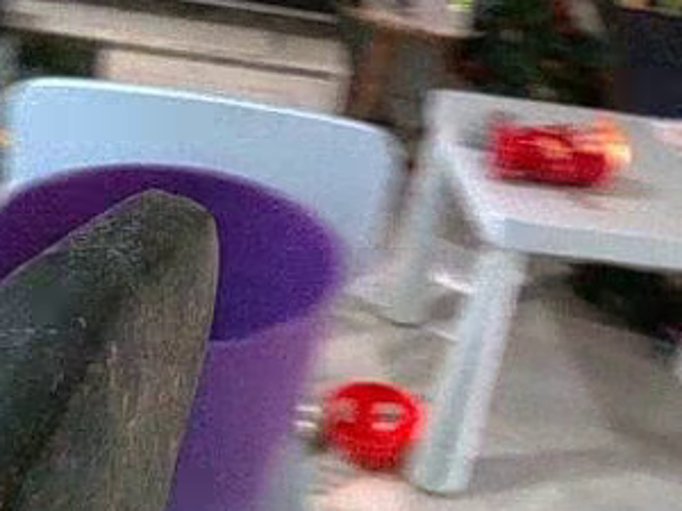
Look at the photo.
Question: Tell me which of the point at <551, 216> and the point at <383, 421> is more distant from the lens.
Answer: point at <383, 421>

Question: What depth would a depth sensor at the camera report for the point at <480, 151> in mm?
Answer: 1289

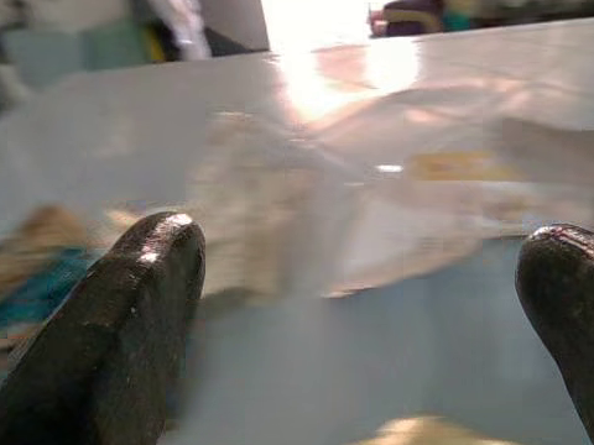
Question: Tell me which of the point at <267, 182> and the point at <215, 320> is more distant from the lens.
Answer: point at <267, 182>

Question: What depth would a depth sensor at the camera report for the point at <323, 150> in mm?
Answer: 389

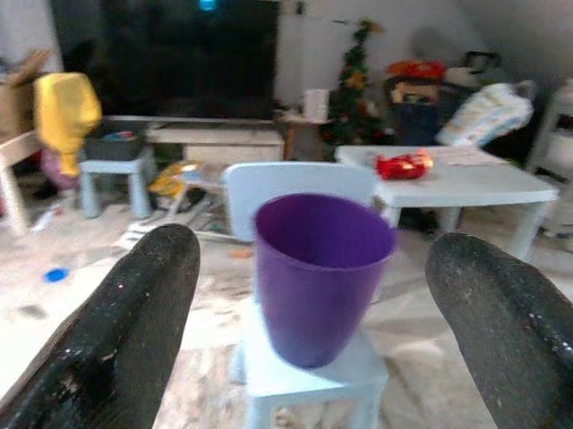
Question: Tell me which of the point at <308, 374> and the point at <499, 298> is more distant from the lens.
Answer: point at <308, 374>

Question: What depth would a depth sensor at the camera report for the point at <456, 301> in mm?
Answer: 86

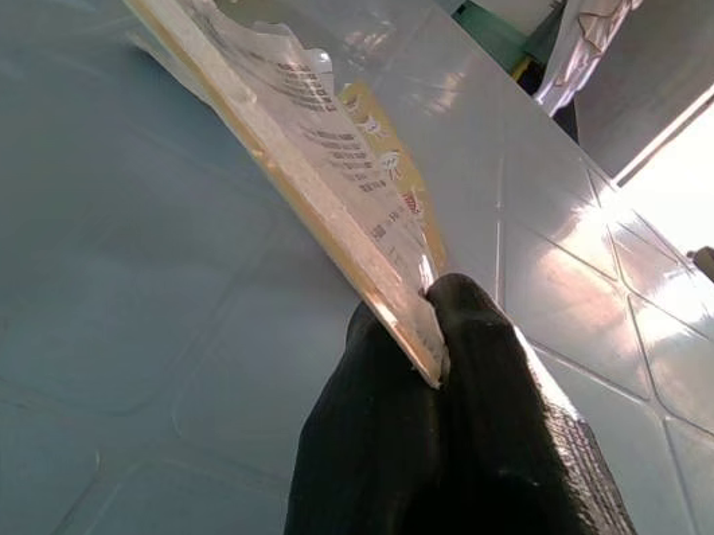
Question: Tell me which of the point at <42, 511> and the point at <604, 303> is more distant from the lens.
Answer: point at <604, 303>

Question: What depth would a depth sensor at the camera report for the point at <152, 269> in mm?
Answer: 143

